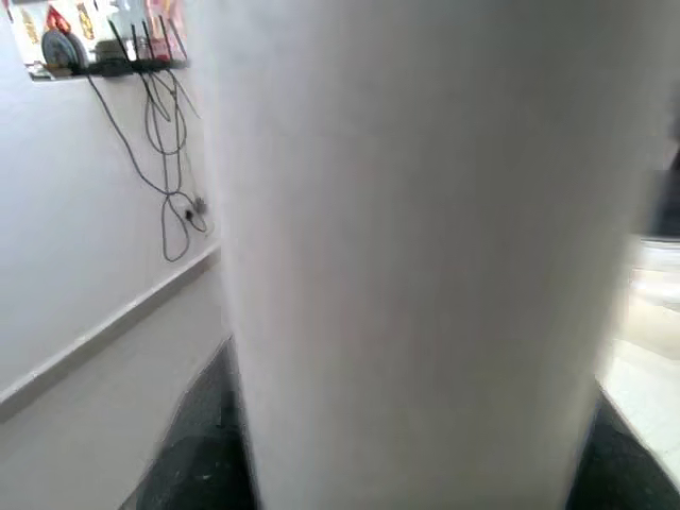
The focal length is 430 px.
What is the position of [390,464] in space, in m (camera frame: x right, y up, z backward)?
(0.007, -0.029, -0.061)

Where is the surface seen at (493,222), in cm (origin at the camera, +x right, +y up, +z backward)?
(1.6, 0.4, -4.6)

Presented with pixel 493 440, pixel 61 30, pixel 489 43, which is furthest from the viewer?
pixel 61 30

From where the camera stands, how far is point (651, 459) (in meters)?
0.063

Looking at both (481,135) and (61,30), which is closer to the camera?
(481,135)

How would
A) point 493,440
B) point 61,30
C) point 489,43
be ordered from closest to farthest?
point 489,43 < point 493,440 < point 61,30

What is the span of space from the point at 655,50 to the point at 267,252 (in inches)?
1.78

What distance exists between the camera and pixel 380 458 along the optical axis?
2.41 inches

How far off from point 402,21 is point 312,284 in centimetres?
2.9

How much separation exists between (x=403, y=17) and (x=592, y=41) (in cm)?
1.8

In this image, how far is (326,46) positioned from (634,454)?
69 millimetres

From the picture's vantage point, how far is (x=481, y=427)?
0.194ft

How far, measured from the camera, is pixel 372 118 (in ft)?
0.142

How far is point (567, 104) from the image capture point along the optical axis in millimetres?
42

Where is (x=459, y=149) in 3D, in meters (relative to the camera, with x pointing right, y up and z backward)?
(0.012, 0.011, -0.043)

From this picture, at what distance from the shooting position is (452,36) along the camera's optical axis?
0.130 ft

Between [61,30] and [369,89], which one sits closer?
[369,89]

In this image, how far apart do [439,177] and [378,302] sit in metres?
0.016

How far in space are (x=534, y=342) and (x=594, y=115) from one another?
0.027 m

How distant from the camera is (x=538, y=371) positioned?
0.056 metres

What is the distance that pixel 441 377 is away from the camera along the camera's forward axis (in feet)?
0.180

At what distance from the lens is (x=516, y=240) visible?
47mm
